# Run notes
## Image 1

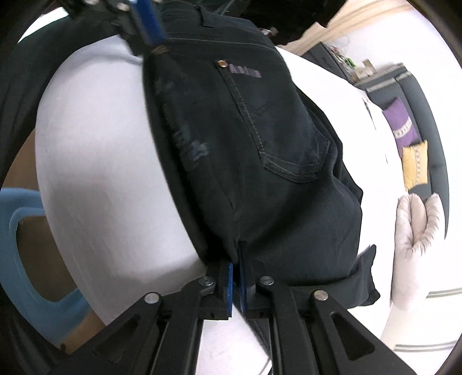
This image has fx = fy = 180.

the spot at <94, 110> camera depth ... 102 millimetres
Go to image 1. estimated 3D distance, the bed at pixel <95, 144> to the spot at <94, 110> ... 33 millimetres
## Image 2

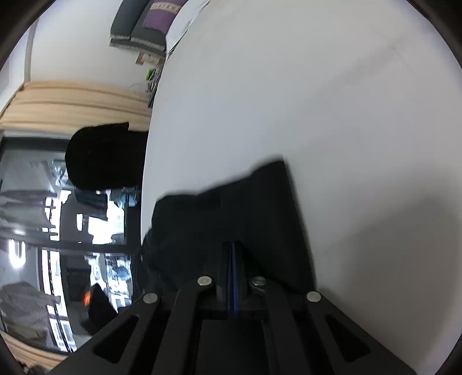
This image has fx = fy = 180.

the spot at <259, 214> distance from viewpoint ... 113 millimetres
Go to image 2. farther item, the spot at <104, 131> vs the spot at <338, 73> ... the spot at <104, 131>
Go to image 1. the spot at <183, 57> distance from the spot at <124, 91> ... 67 millimetres
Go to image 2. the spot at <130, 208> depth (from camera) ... 1325 millimetres
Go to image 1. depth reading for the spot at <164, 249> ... 120 millimetres
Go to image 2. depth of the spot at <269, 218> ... 107 millimetres
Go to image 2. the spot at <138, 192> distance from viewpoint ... 1411 millimetres
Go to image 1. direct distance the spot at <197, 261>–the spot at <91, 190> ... 97 millimetres
